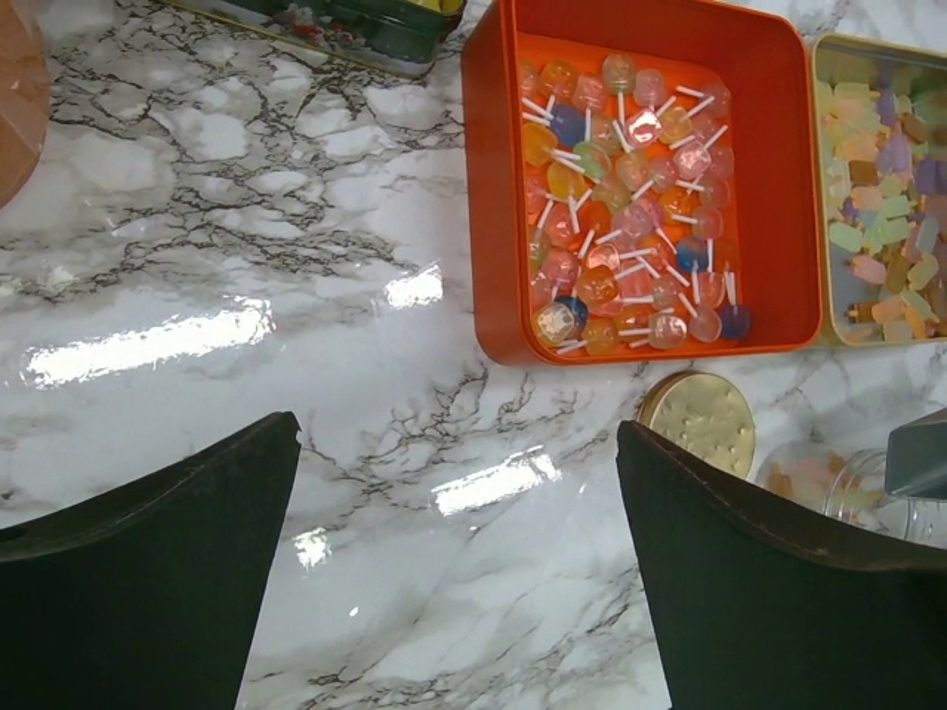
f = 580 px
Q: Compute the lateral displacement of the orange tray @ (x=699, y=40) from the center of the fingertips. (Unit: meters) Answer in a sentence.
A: That's 0.135 m to the right.
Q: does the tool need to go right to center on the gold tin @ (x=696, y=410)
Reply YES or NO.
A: YES
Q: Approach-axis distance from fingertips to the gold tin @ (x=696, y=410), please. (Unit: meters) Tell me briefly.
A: About 0.116 m, forward only.
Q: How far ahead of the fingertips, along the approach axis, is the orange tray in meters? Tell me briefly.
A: 0.274 m forward.
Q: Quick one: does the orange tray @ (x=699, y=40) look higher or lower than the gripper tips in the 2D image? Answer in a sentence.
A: The orange tray @ (x=699, y=40) is higher in the 2D image.
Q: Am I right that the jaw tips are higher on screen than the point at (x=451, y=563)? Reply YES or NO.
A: YES.
